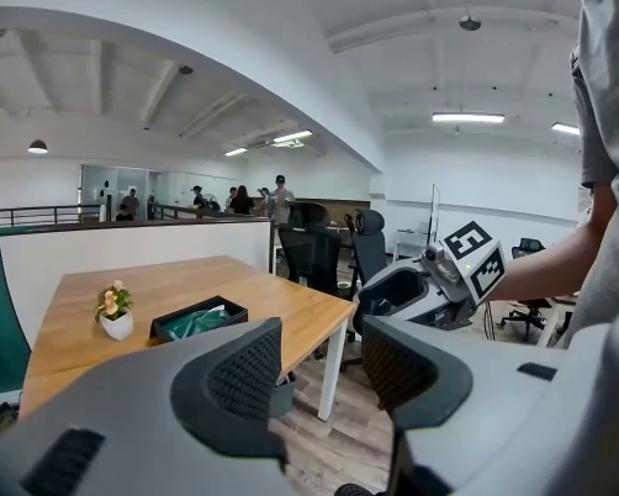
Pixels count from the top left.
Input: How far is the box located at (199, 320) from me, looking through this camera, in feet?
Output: Around 1.3 feet.
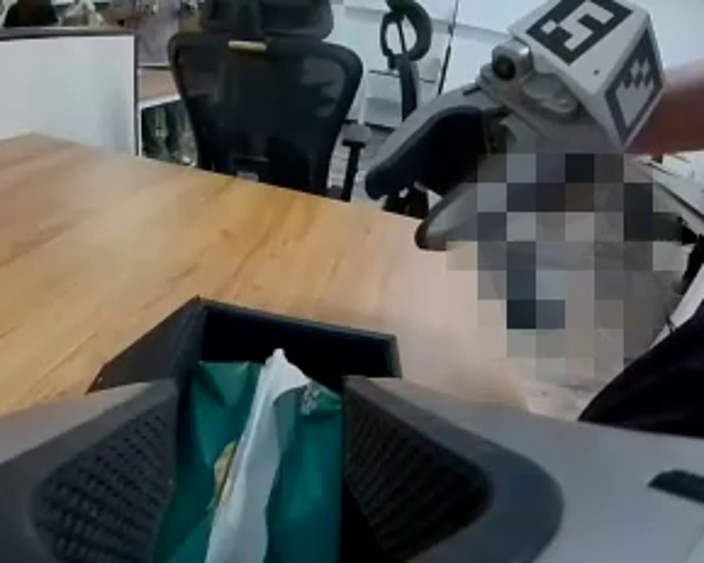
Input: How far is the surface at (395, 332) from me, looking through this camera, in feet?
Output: Around 1.2 feet.
